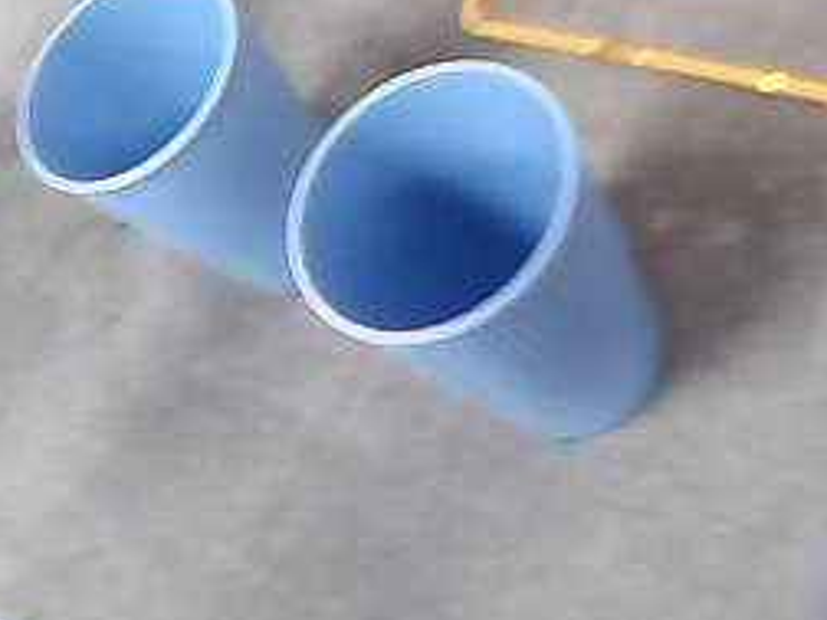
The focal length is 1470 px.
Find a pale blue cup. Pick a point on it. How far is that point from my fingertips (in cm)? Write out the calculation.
Where the fingertips would meet: pixel (382, 555), depth ~ 13.4 cm
Pale blue cup: pixel (457, 241), depth ~ 45.4 cm
Forward = object depth - fingertip depth = 45.4 - 13.4 = 32.0 cm
Right of the fingertips ~ 2.3 cm
Down from the fingertips ~ -3.5 cm
Total distance = sqrt(forward**2 + right**2 + down**2) = sqrt(32.0**2 + 2.3**2 + (-3.5)**2) = 32.3 cm
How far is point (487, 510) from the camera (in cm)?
45.4
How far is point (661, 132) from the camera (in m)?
0.48
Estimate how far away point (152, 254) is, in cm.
56.8
